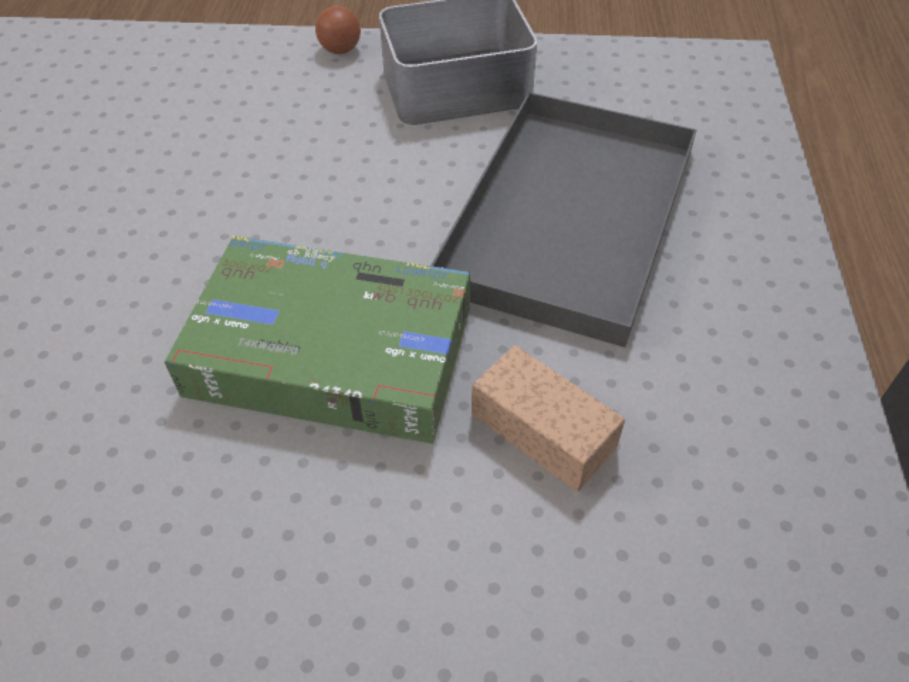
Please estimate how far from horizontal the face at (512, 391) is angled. 0 deg
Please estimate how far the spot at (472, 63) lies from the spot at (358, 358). 289 mm
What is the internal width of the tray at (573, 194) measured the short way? 133 mm
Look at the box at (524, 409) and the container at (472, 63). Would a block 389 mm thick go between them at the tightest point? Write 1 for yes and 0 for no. 0
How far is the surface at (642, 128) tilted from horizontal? 90 deg
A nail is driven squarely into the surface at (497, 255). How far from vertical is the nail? 0 deg
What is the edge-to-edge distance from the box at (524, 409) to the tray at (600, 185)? 47 mm
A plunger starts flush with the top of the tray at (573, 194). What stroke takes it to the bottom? 19 mm
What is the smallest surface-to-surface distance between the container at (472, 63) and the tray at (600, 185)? 8 mm
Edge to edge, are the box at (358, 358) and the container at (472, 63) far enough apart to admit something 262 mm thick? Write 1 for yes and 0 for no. 0
